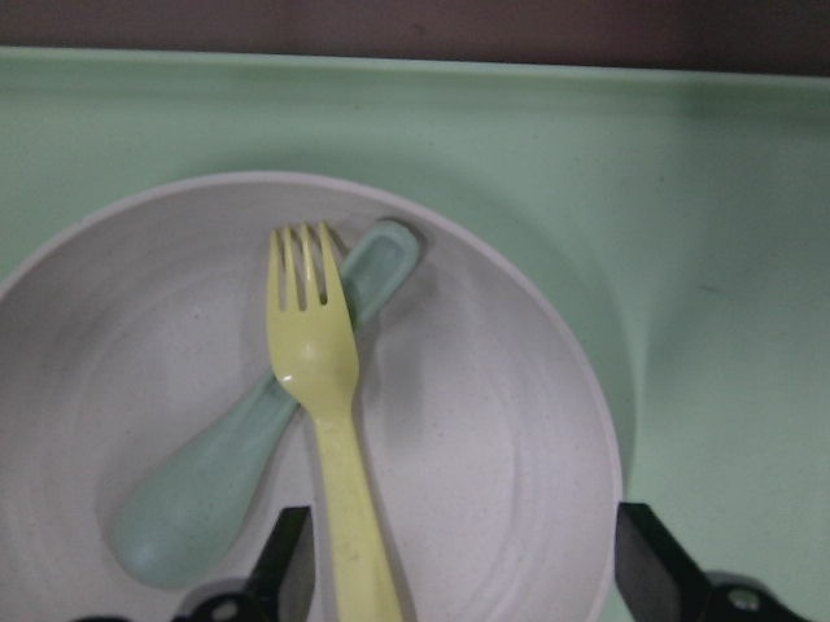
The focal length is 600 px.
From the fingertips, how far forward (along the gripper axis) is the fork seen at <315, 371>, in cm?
Looks like 1.9 cm.
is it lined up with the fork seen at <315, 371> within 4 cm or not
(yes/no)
No.
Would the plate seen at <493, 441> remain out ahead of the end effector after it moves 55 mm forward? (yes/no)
No.
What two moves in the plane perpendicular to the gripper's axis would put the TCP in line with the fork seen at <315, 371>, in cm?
Move the gripper 4.2 cm left and 3.9 cm up.
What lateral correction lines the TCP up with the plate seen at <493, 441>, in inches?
From here, 0.5 in right.
